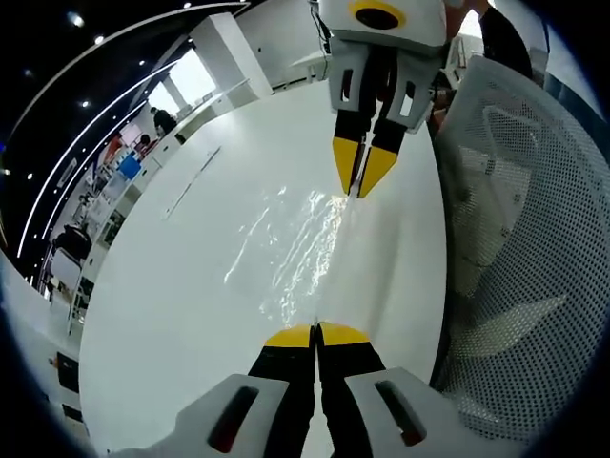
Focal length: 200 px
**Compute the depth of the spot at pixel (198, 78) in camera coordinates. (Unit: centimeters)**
336.3 centimeters.

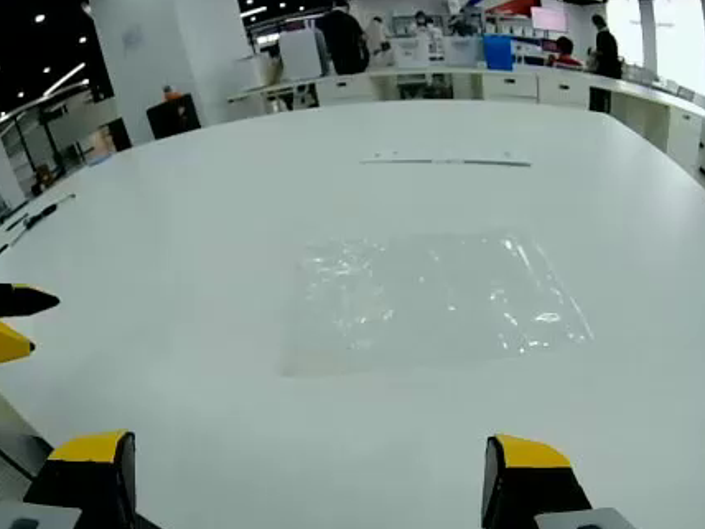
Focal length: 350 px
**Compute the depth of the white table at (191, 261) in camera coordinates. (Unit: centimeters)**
39.0 centimeters.

